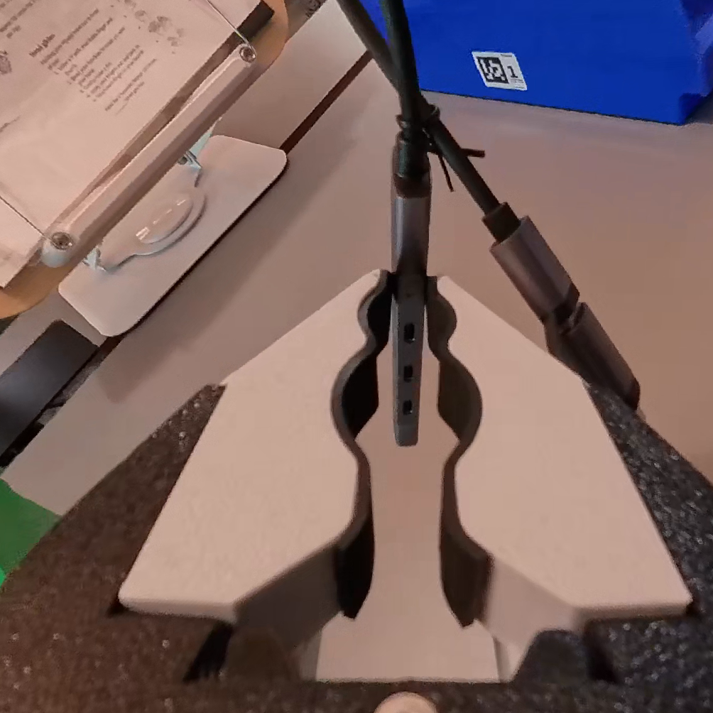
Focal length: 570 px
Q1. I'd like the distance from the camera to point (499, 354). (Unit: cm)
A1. 10.2 cm.

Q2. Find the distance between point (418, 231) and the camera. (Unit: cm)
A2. 12.7 cm.

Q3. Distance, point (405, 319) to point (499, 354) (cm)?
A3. 4.2 cm.

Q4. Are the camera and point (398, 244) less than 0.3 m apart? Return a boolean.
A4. True

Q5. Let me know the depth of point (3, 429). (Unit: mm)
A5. 495 mm.

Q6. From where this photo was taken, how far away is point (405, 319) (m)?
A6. 0.141 m.

